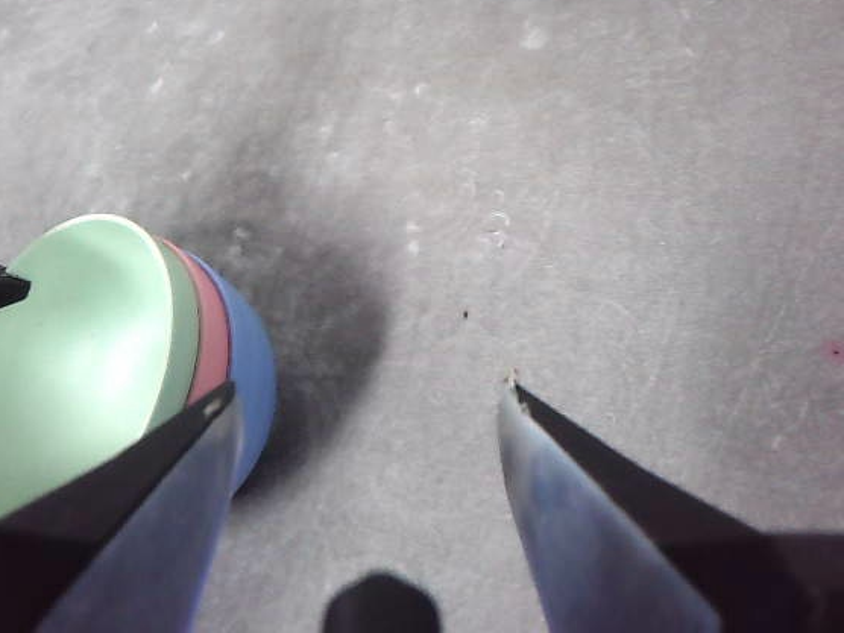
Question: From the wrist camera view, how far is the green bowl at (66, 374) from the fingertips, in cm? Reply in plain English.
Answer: It's 26.0 centimetres.

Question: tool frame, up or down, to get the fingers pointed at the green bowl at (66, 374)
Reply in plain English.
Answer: It's down in the gripper's frame.

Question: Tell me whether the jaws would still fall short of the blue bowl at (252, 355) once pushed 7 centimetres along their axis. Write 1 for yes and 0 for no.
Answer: 1

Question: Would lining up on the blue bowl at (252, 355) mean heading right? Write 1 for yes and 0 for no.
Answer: 0

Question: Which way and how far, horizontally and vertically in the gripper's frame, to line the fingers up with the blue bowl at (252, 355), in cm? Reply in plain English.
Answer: It's 5.1 centimetres to the left and 7.2 centimetres down.

